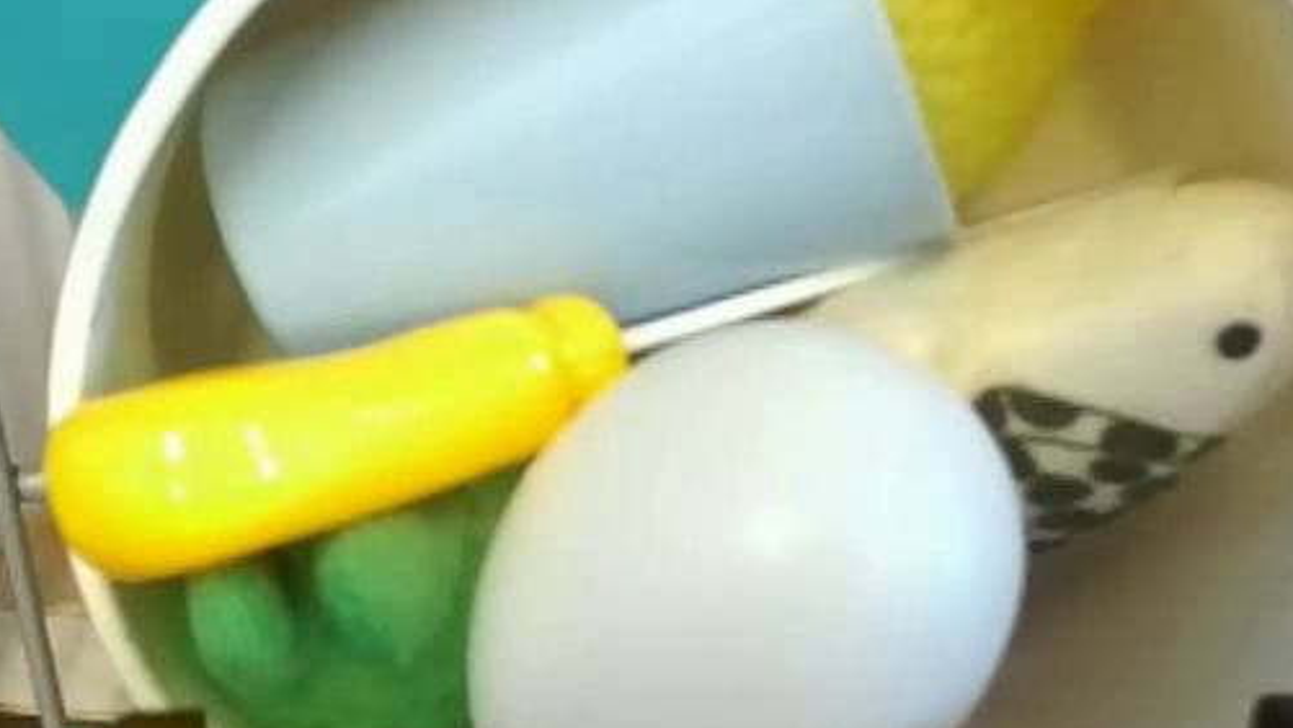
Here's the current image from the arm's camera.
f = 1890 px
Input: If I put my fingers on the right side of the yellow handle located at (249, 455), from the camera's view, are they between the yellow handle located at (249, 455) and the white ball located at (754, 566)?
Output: yes
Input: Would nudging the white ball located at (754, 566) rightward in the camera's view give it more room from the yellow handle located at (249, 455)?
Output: yes
